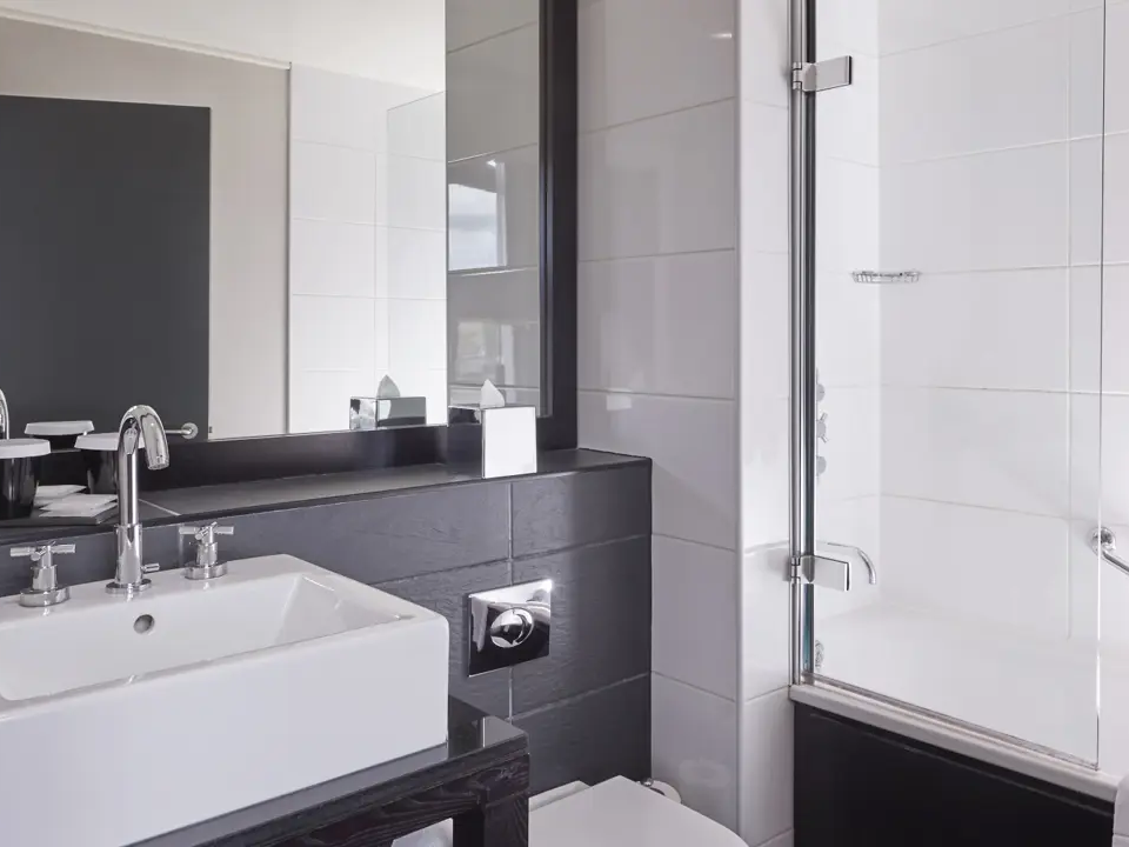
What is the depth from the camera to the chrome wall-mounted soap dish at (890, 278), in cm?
184.3
